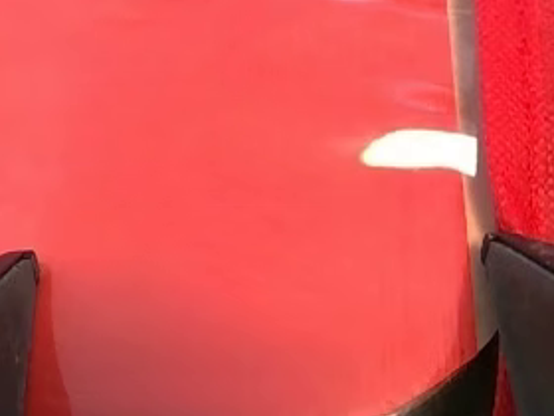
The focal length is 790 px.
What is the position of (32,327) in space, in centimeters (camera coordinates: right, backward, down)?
(-3.5, -10.9, 1.7)

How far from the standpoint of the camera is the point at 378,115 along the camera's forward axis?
0.428ft

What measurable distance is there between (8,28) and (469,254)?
0.088 m

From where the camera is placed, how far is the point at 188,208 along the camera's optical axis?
0.121 m

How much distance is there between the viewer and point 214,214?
4.77 inches

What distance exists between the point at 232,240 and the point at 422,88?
1.64 inches

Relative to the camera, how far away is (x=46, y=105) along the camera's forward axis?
0.428 feet

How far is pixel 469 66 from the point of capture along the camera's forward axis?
0.136 metres

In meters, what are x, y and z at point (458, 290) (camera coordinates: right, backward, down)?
(0.026, -0.117, 0.012)

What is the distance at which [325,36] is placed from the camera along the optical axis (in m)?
0.137

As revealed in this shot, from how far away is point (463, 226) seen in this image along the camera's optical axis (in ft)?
0.401

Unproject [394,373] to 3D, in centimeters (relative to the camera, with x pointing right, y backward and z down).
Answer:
(1.6, -11.1, 2.3)

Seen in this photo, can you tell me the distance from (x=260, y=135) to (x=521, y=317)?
0.160ft

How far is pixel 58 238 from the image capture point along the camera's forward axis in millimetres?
118

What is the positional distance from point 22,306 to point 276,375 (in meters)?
0.037

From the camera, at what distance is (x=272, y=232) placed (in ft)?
0.394

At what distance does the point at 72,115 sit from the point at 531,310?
0.077 metres

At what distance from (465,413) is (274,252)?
35mm
